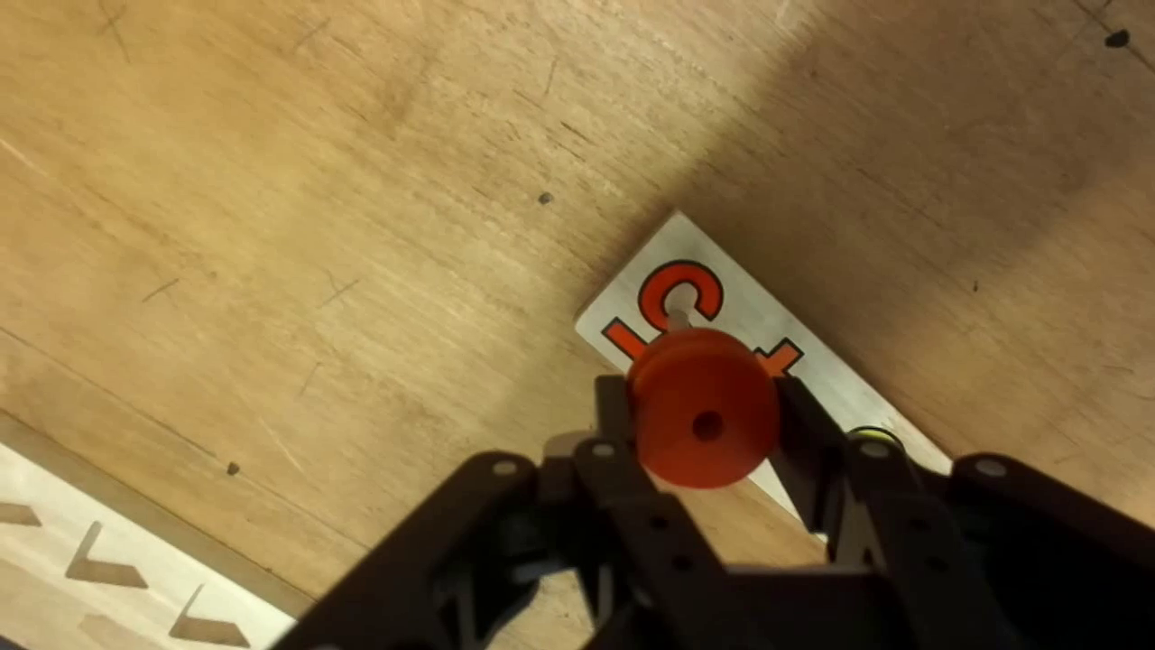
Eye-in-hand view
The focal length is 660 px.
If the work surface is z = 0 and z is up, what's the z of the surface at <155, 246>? Its height is 0.00m.
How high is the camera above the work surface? It's 0.22m up.
